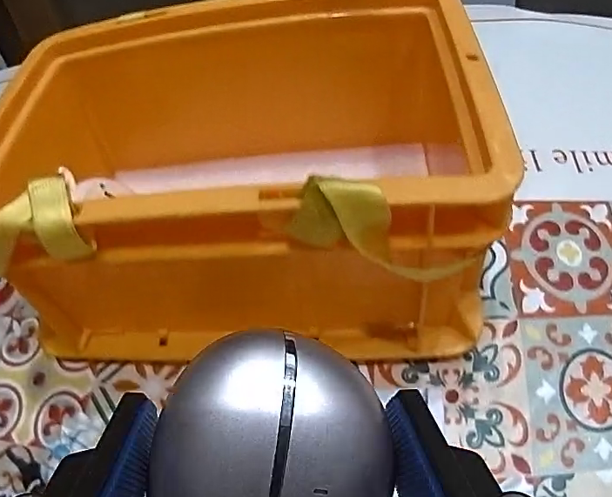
> For this image, determine the depth of the point at (170, 104). Use a full sentence.
The camera sees the point at (170, 104) at a depth of 379 mm.
> Determine whether the point at (520, 70) is positioned at a distance of less than 1000 mm from the camera. Return a boolean.
true
> What's the depth of the point at (362, 343) in this frame? Use a full sentence.
Along the camera's viewing axis, the point at (362, 343) is 308 mm out.
> Work out how far the point at (190, 375) is from the camera's viewpoint. Use a full sentence.
The distance between the camera and the point at (190, 375) comes out to 107 mm.
